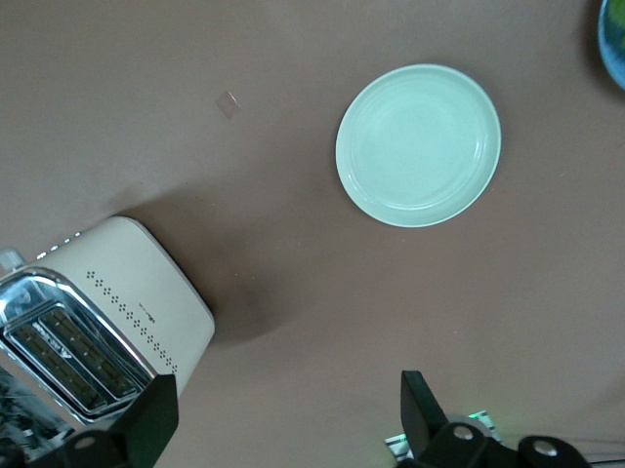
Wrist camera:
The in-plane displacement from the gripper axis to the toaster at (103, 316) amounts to 23.4cm to the left and 5.1cm down.
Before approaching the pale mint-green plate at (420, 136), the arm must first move 14.2cm to the right and 16.2cm up.
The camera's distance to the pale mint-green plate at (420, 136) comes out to 47.8cm.
